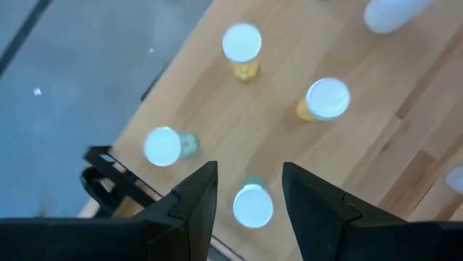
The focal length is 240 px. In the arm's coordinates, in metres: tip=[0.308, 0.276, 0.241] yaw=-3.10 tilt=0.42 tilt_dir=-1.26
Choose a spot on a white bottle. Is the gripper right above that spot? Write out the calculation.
White bottle: at (388, 14)
Where the gripper would land: (258, 159)
Gap right in the picture ≈ 0.105 m
Gap up in the picture ≈ 0.117 m
Picture right, in the arm's axes = (cos(yaw), sin(yaw)) = (cos(-3.10), sin(-3.10)) = (-0.999, -0.042)
Picture up, in the arm's axes = (-sin(yaw), cos(yaw)) = (0.042, -0.999)
Move = gap right · picture right + gap up · picture up = 0.105 · (-0.999, -0.042) + 0.117 · (0.042, -0.999) = (-0.100, -0.121) m
Goal = tip + move = (0.308, 0.276) + (-0.100, -0.121) = (0.208, 0.155) m
Length of the move = √((-0.100)² + (-0.121)²) = 0.157 m
Lined up (within 0.02 m)? 0.157 ≥ 0.02, so no
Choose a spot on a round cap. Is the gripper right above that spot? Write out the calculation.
Round cap: at (241, 40)
Where the gripper would land: (258, 159)
Gap right in the picture ≈ -0.010 m
Gap up in the picture ≈ 0.083 m
Picture right, in the arm's axes = (cos(yaw), sin(yaw)) = (cos(-3.10), sin(-3.10)) = (-0.999, -0.042)
Picture up, in the arm's axes = (-sin(yaw), cos(yaw)) = (0.042, -0.999)
Move = gap right · picture right + gap up · picture up = -0.010 · (-0.999, -0.042) + 0.083 · (0.042, -0.999) = (0.013, -0.082) m
Goal = tip + move = (0.308, 0.276) + (0.013, -0.082) = (0.321, 0.194) m
Length of the move = √(0.013² + (-0.082)²) = 0.083 m
Lined up (within 0.02 m)? 0.083 ≥ 0.02, so no
